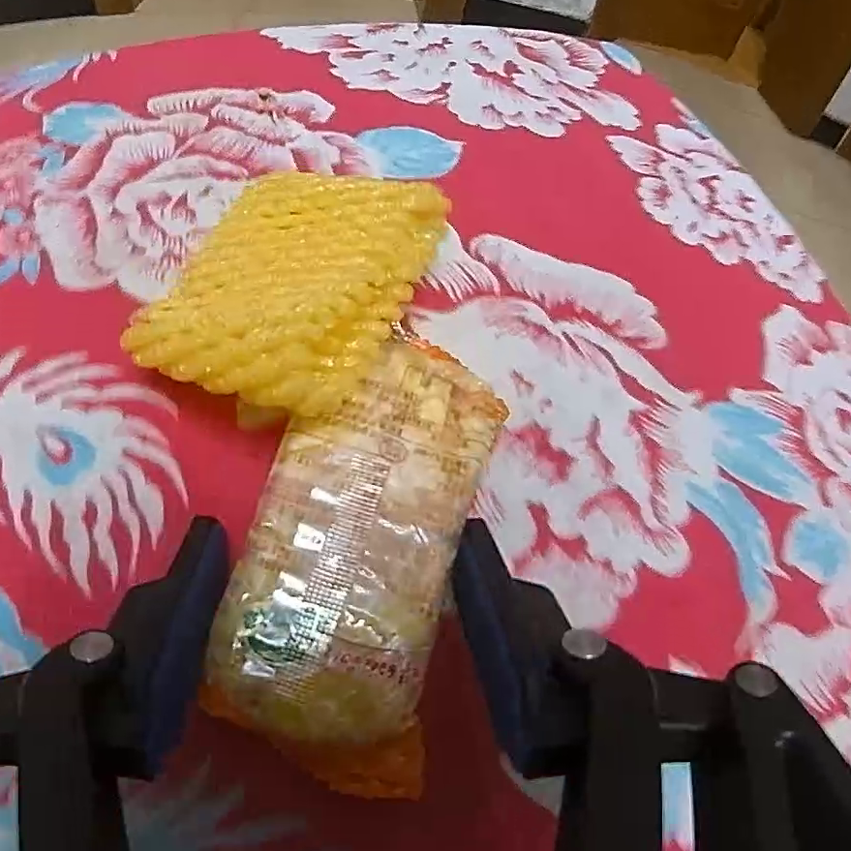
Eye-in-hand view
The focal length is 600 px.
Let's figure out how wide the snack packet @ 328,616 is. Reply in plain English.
Edge to edge, the snack packet @ 328,616 spans 37 mm.
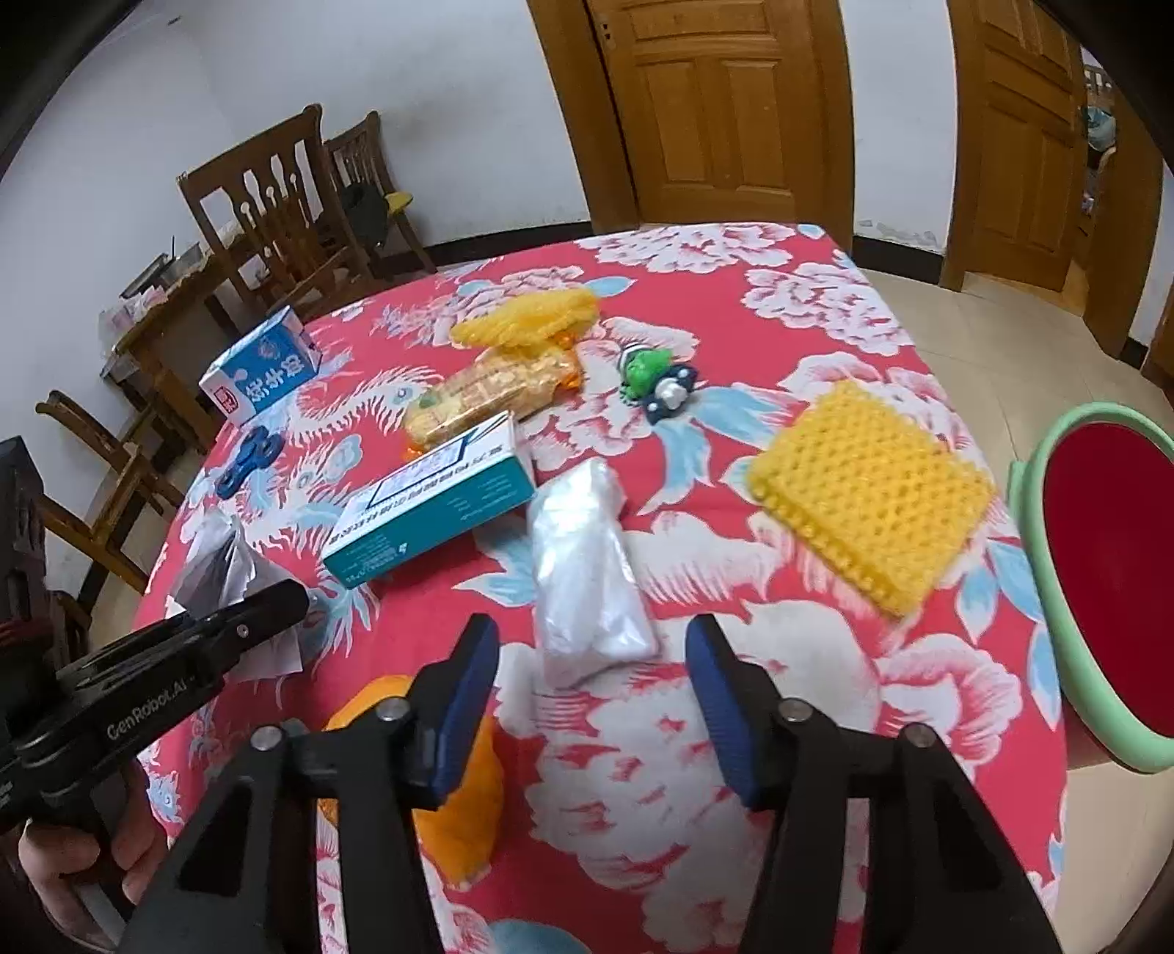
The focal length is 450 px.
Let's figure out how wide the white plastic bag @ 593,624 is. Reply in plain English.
Edge to edge, the white plastic bag @ 593,624 spans 29 mm.
